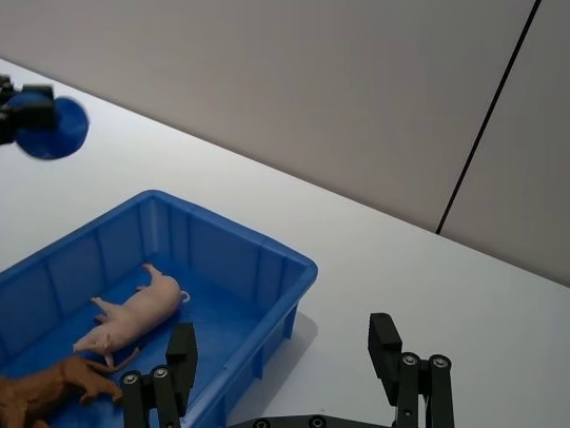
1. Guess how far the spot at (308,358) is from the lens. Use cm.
33.9 cm
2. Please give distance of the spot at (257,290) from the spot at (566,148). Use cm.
32.7 cm
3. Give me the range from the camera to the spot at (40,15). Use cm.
71.2 cm
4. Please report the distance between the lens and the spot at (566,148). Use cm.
41.0 cm
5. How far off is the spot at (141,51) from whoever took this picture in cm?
62.9 cm
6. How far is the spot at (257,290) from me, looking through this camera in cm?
36.4 cm
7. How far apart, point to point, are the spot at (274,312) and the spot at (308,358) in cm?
8.2 cm
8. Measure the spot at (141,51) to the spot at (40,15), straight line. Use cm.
24.5 cm
